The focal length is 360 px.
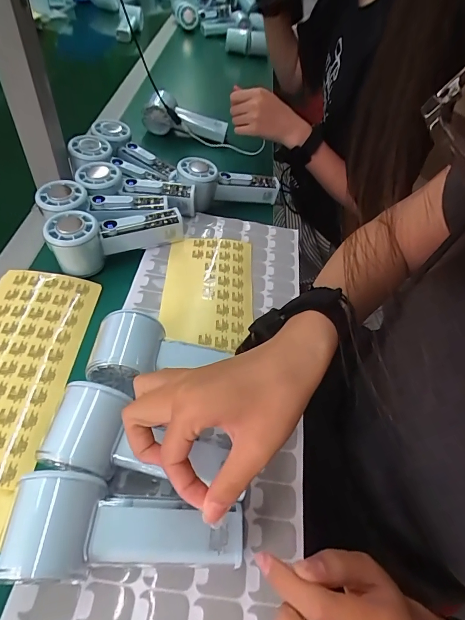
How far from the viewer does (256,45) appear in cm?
112.8

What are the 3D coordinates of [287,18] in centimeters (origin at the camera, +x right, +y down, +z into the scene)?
(11.9, -63.7, 79.0)

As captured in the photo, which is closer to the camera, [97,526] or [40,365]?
[97,526]

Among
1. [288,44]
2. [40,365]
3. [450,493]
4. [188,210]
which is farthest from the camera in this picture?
[288,44]

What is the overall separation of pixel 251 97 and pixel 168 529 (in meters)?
0.61

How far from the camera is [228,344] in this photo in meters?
0.38

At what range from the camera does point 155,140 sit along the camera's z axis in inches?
26.13

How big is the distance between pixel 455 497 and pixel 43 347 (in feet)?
1.20

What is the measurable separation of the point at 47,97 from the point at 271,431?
18.26 inches

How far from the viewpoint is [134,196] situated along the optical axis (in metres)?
0.46

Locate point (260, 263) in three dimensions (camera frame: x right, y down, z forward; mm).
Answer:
(36, -61, 468)

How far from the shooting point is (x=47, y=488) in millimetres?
229

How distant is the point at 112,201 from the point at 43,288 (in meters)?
0.14

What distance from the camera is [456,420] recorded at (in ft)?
0.78

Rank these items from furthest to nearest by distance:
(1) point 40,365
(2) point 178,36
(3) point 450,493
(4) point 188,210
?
(2) point 178,36 → (4) point 188,210 → (1) point 40,365 → (3) point 450,493

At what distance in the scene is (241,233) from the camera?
507 mm

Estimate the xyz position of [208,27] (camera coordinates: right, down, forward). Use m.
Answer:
(-0.085, -0.997, 1.274)

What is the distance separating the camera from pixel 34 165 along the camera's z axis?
607mm

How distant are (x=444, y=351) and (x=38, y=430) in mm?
327

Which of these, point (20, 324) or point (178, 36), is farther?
point (178, 36)

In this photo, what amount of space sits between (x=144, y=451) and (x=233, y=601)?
0.12m

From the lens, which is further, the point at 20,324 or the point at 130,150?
the point at 130,150

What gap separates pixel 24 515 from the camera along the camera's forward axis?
0.22 m
